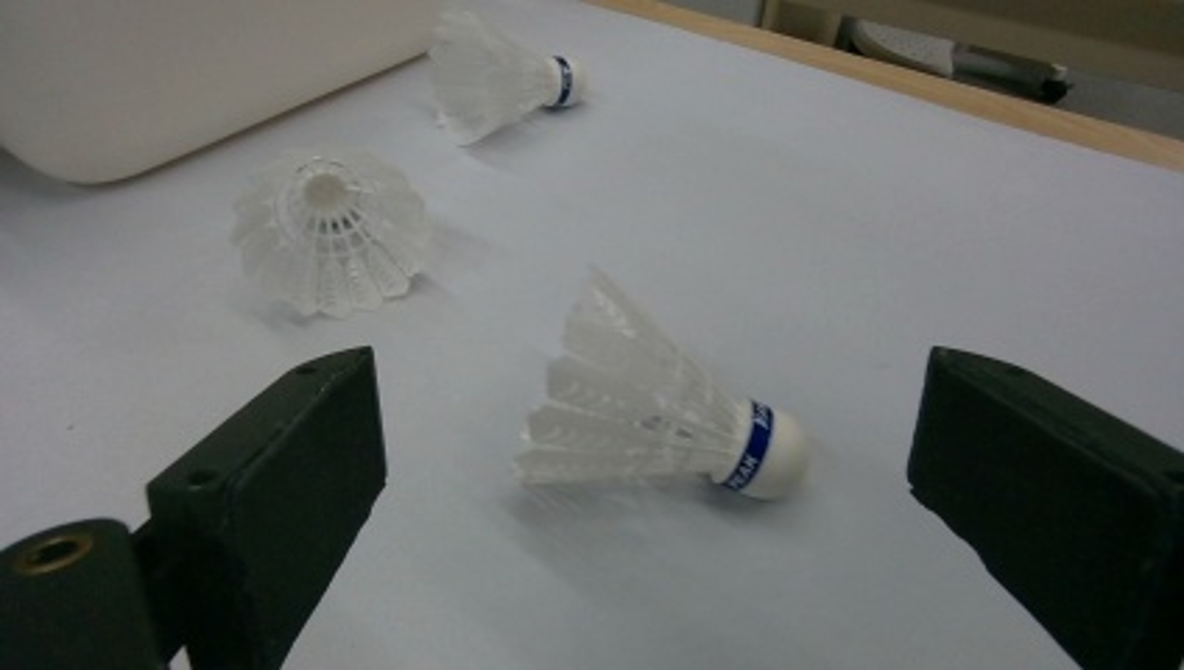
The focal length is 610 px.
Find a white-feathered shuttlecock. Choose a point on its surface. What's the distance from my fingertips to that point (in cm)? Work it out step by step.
Where the fingertips would meet: at (639, 369), depth ≈ 11.2 cm
White-feathered shuttlecock: at (330, 235), depth ≈ 22.8 cm
Ahead = object depth - fingertip depth = 22.8 - 11.2 = 11.6 cm
Right of the fingertips ≈ -10.7 cm
Down from the fingertips ≈ -4.4 cm
Distance = √(ahead² + right² + down²) = √(11.6² + (-10.7)² + (-4.4)²) = 16.4 cm
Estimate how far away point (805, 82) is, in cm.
37.2
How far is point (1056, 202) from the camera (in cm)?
28.5
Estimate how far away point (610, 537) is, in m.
0.167
